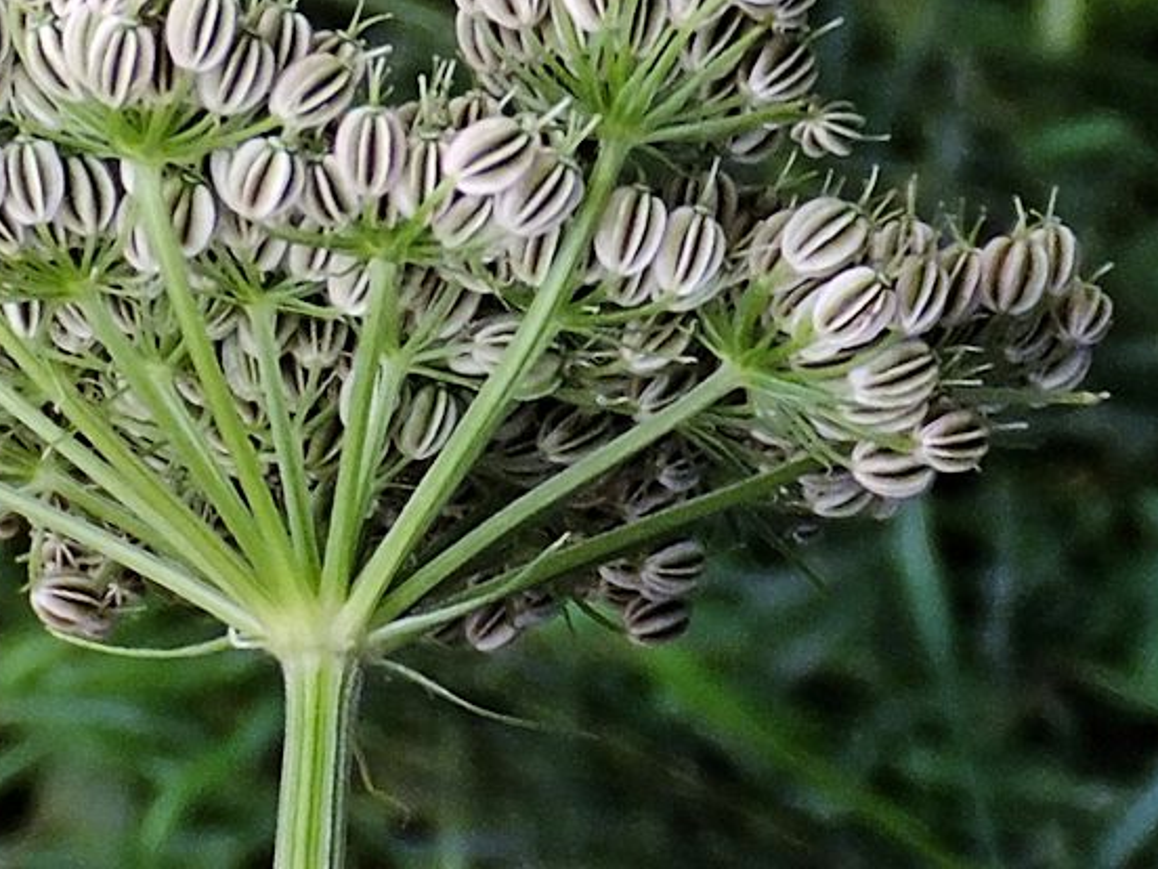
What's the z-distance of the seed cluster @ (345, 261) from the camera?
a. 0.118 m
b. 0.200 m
a
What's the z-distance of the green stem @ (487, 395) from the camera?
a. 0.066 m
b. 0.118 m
b
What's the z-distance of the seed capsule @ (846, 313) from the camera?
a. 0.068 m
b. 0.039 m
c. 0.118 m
c
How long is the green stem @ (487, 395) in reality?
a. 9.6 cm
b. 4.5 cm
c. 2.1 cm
c
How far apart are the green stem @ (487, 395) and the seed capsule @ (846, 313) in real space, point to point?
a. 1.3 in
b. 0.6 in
b
